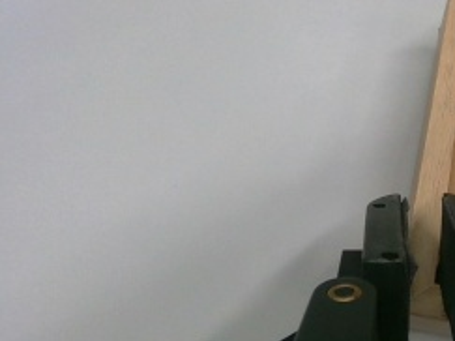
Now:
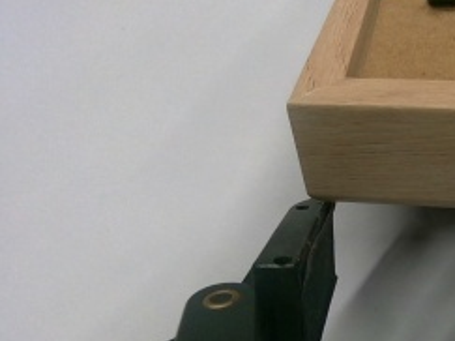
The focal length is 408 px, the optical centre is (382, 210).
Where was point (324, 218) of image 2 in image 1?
[403, 217]
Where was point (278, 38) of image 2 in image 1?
[347, 32]
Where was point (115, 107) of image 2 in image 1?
[183, 67]
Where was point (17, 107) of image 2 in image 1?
[85, 47]
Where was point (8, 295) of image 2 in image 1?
[70, 231]
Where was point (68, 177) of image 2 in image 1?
[133, 127]
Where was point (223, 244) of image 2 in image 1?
[281, 220]
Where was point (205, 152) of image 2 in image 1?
[269, 129]
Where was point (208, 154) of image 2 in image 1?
[272, 132]
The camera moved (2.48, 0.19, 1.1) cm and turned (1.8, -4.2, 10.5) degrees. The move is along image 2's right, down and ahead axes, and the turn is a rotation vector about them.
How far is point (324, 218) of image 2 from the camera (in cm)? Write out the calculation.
In image 1: (403, 217)
Lens distortion: small
Without the rotation = (403, 217) rotated by (-1.8, 4.2, -10.5) degrees = (435, 223)
Disparity in x = 435 - 324 = 111 px
Pixels from centre = 435 - 382 = 53 px
Depth = (focal length * move right - pixels from centre * move ahead) / disparity = (408 * 2.48 - 53 * 1.1) / 111 = (1011.84 - 58.3) / 111 = 953.54 / 111 = 8.6 cm
